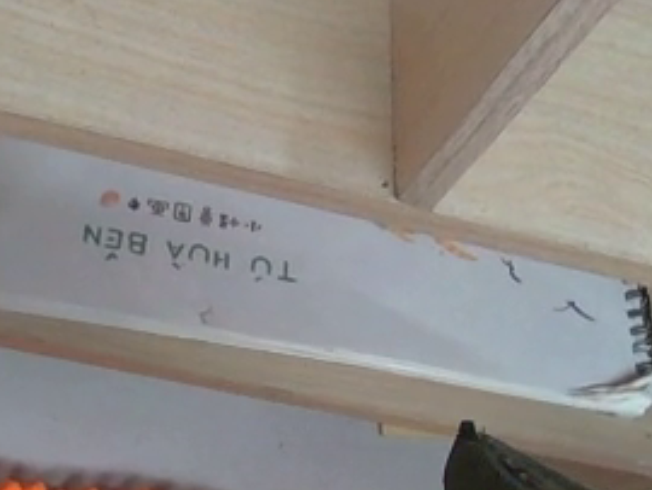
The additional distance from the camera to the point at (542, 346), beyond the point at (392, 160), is 12.9 centimetres.
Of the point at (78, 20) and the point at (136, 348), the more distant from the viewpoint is the point at (136, 348).
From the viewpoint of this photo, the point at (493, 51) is 23.2 centimetres away.
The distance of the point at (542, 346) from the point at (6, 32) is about 25.0 centimetres.
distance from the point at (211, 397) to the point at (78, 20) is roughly 27.2 centimetres
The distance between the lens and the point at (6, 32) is 24.6 centimetres.
